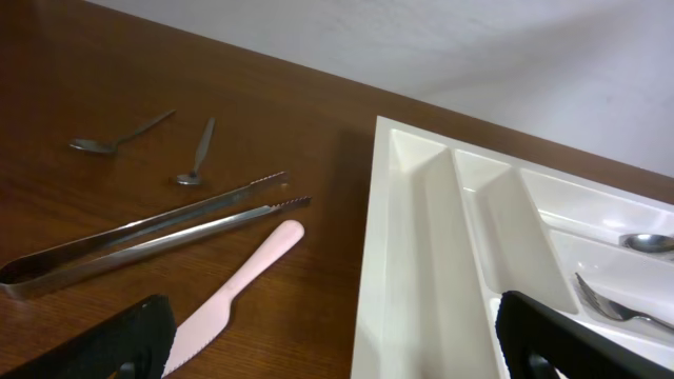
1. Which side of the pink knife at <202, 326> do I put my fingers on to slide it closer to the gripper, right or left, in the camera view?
left
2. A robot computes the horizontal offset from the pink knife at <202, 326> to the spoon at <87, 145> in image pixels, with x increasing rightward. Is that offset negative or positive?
negative
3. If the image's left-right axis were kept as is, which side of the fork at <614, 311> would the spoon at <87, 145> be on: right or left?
left
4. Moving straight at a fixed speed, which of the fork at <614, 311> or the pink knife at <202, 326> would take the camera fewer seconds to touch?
the pink knife
